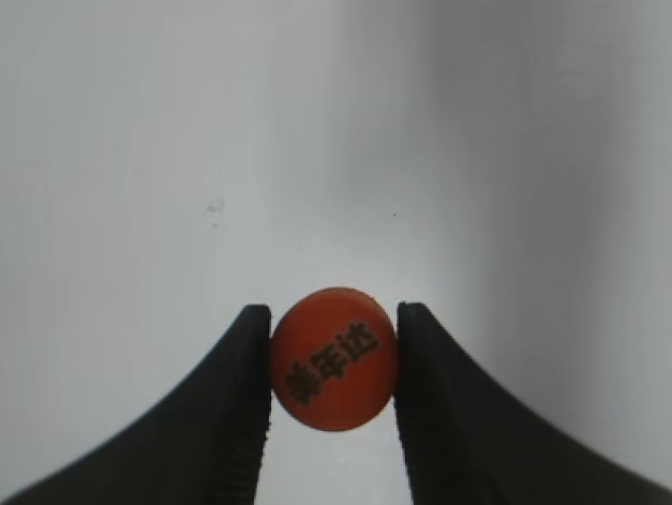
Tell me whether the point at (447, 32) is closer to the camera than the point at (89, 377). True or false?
True
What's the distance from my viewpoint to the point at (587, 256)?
That's 0.216 m.
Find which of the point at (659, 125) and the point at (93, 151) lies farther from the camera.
That's the point at (93, 151).
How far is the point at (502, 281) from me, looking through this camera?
I'd estimate 0.224 m.
